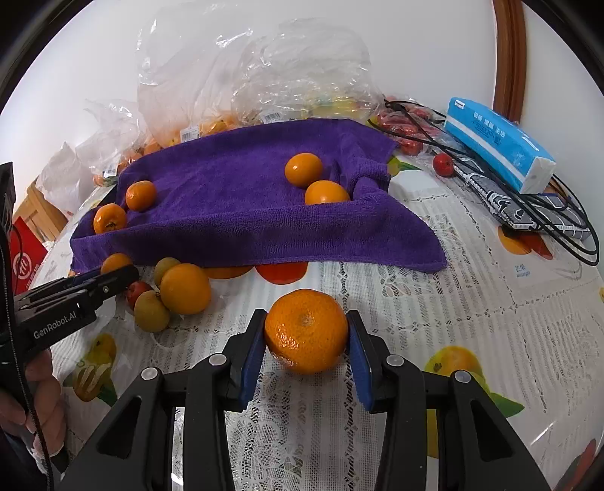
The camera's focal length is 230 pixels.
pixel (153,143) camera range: 35.3 centimeters.
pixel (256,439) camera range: 8.6 centimeters.
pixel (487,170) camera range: 20.0 centimeters.
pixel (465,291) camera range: 12.8 centimeters.
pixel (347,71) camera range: 20.8 centimeters.
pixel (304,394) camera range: 10.3 centimeters.
